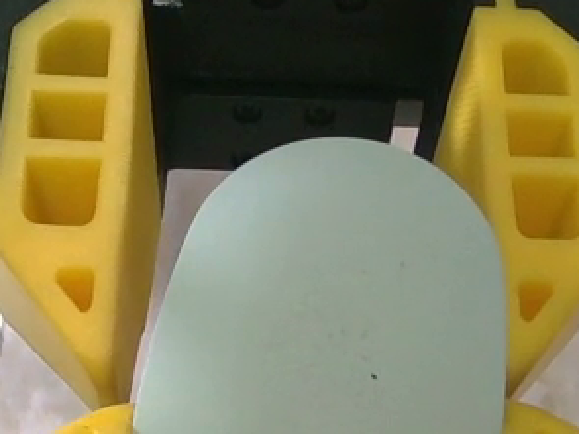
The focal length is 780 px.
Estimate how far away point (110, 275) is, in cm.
10.3
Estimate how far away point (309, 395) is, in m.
0.081
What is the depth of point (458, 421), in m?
0.080
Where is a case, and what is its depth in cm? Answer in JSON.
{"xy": [320, 376], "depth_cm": 8.2}
